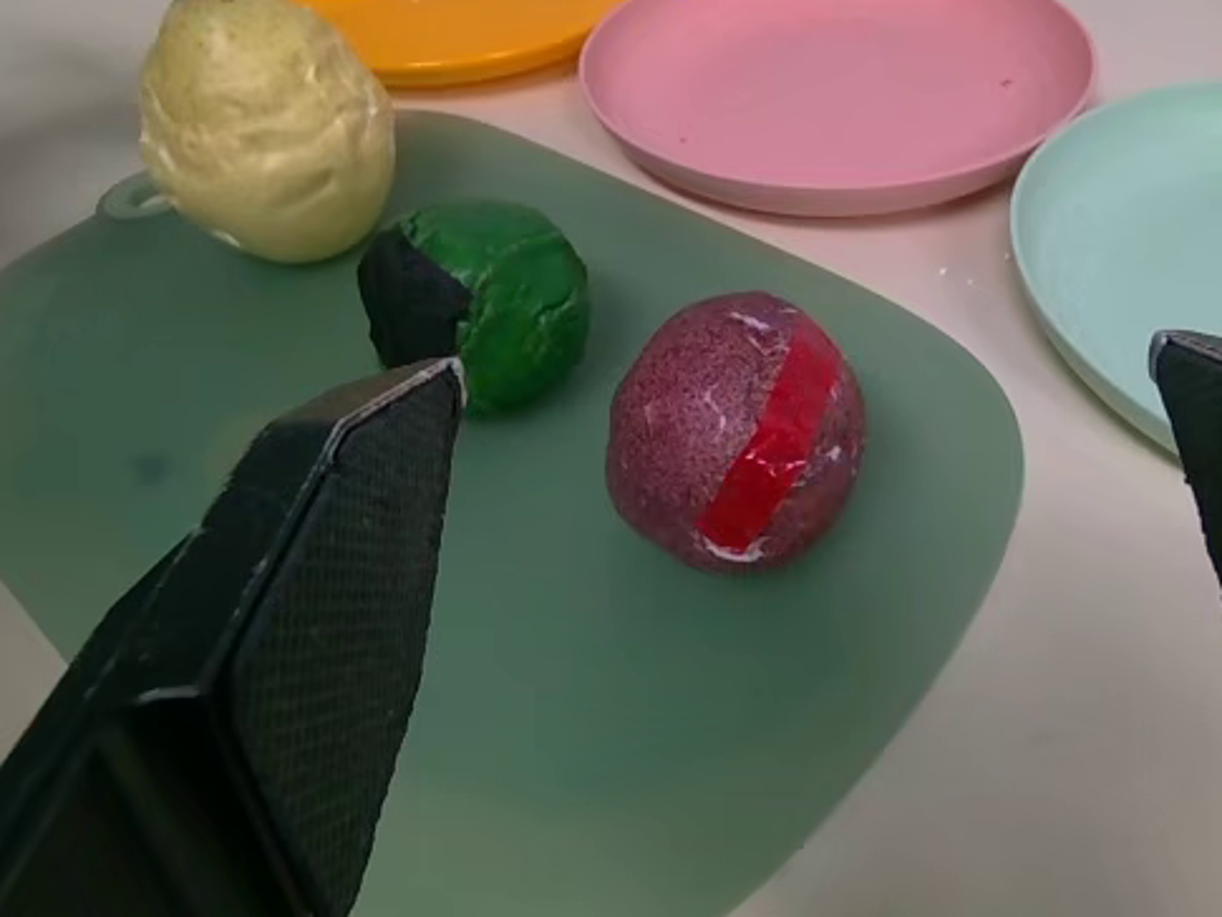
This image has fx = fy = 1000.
what is distance of the pink plate at (820,79) to the camera
Roughly is fine.
0.40 m
Compute the depth of the dark red ball at (736,411) in camera coordinates. Roughly is fine.
0.20 m
the dark red ball at (736,411), width
Roughly is fine.
0.05 m
